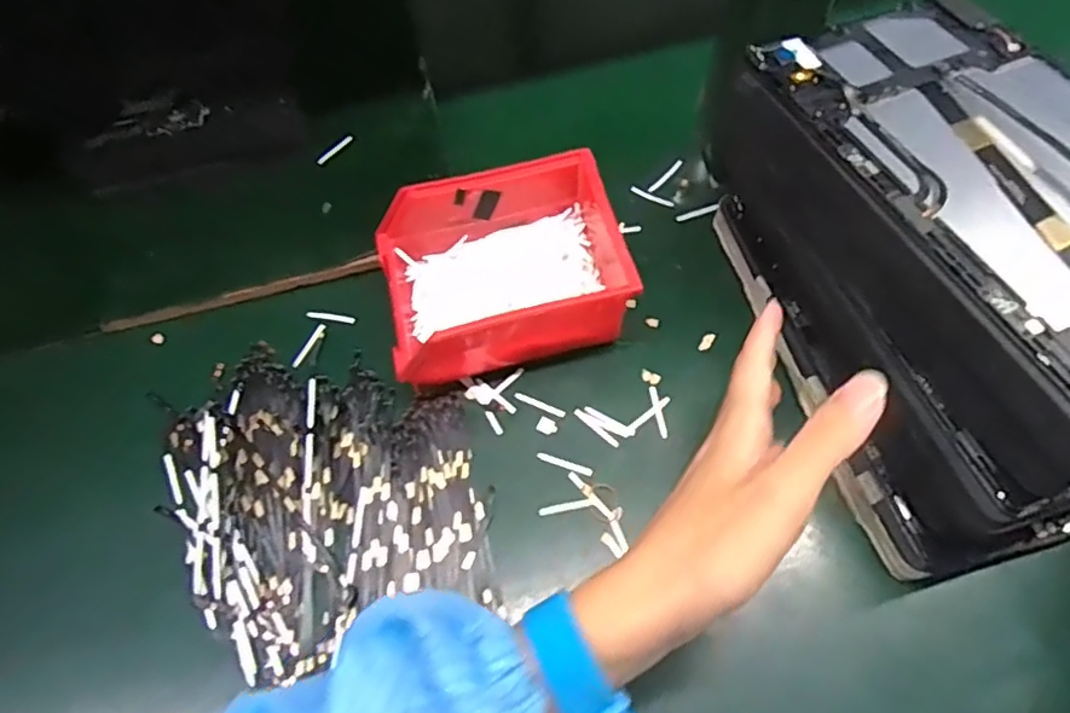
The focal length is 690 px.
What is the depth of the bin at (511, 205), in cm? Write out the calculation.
Edge pixels: (389, 300), (628, 249)
Actual size ≈ 14.5 cm
Size in the image = sqrt((628 - 389)^2 + (300 - 249)^2) = 244 px
Depth = focal length * actual size / size in the image = 690 * 14.5 / 244 = 41.0 cm
